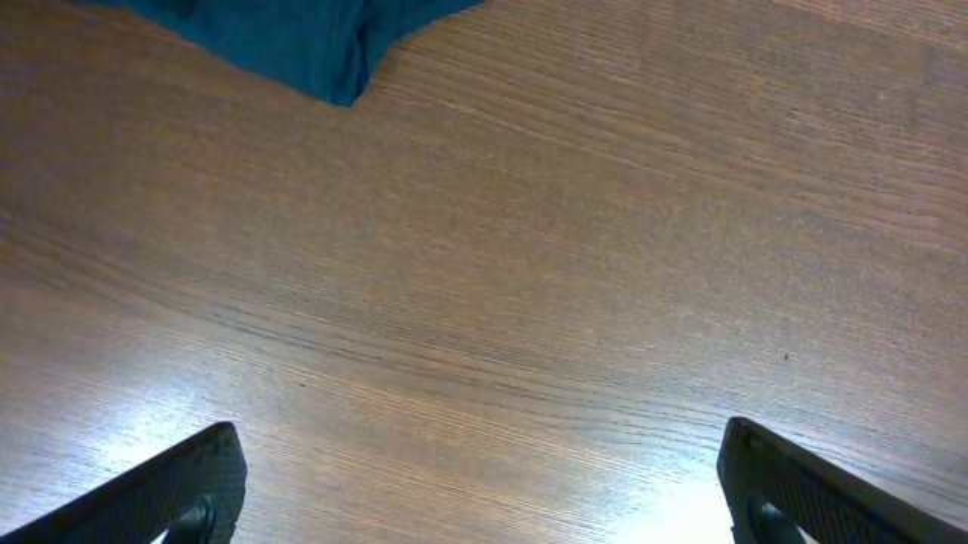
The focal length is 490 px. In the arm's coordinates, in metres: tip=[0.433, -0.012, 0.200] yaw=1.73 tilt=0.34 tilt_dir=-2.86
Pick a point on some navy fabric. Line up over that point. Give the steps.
Navy fabric: pixel (310, 43)
Spot straight below the gripper: (499, 287)
Error right in the picture ~ -0.097 m
Error up in the picture ~ 0.131 m
Picture right, in the arm's axes = (cos(yaw), sin(yaw)) = (cos(1.73), sin(1.73)) = (-0.159, 0.987)
Picture up, in the arm's axes = (-sin(yaw), cos(yaw)) = (-0.987, -0.159)
Move = error right * picture right + error up * picture up = -0.097 * (-0.159, 0.987) + 0.131 * (-0.987, -0.159) = (-0.114, -0.117) m
Goal = tip + move = (0.433, -0.012) + (-0.114, -0.117) = (0.319, -0.129) m
Length of the move = sqrt((-0.114)**2 + (-0.117)**2) = 0.163 m
Lined up before the move (within 0.02 m)? 0.163 >= 0.02, so no
